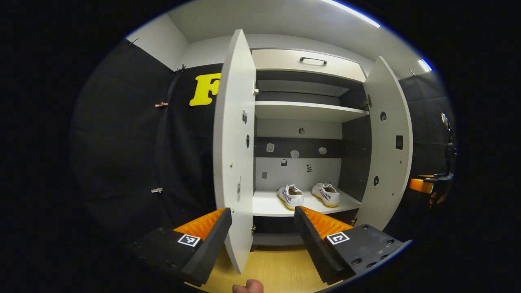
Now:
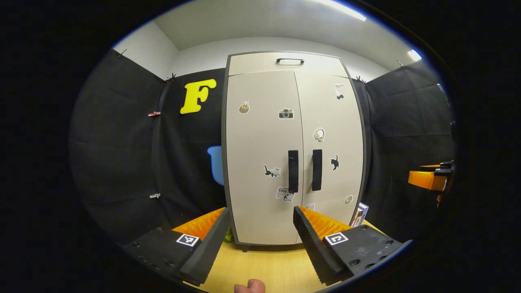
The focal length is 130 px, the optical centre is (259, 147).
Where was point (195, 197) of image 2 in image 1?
[198, 192]
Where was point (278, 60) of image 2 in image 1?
[302, 59]
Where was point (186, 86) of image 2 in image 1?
[197, 78]
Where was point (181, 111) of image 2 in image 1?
[191, 103]
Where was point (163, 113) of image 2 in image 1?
[170, 104]
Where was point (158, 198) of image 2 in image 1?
[160, 193]
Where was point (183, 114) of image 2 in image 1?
[192, 106]
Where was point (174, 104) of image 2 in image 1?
[183, 95]
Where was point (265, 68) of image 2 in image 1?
[287, 65]
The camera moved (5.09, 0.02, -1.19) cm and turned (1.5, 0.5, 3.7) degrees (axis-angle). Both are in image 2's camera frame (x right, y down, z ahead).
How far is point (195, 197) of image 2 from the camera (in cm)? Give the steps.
In image 1: (198, 192)
Lens distortion: too large to triangulate
Depth by eye ≈ 83.1 cm
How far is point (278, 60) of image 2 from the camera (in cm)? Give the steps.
In image 1: (302, 59)
Lens distortion: too large to triangulate
Depth by eye ≈ 43.3 cm
